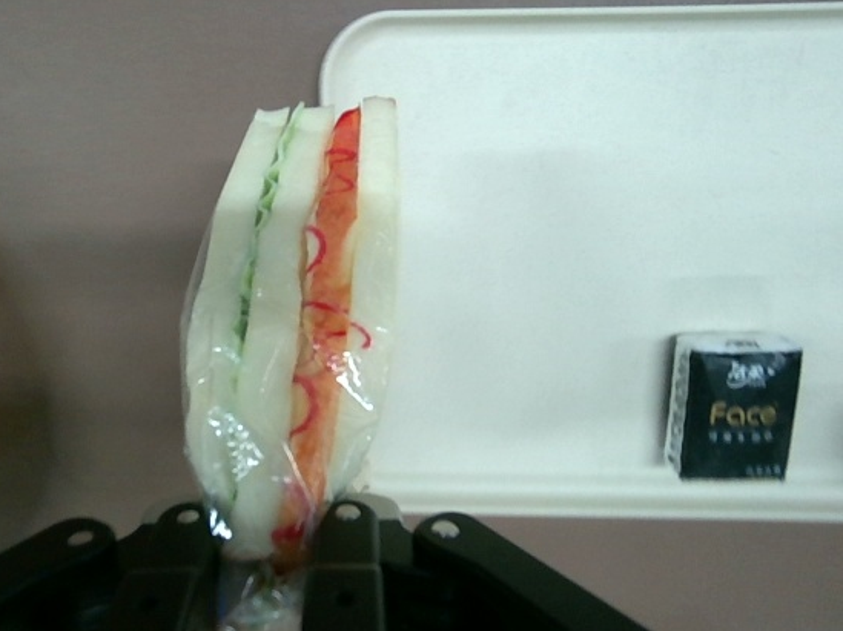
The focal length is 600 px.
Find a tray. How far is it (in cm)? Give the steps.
Position in the image: (552, 226)
Edges: (581, 9), (581, 518)
Apparent size = 518 - 9 = 509 px
True size ≈ 27.7 cm
Depth = focal length × true size / apparent size = 600 × 27.7 / 509 = 32.7 cm
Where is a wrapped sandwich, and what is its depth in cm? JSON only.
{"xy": [298, 335], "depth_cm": 12.8}
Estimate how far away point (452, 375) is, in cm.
33.2
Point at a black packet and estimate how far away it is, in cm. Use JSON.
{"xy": [734, 406], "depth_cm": 30.6}
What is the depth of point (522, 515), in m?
0.35
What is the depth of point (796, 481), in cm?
33.3
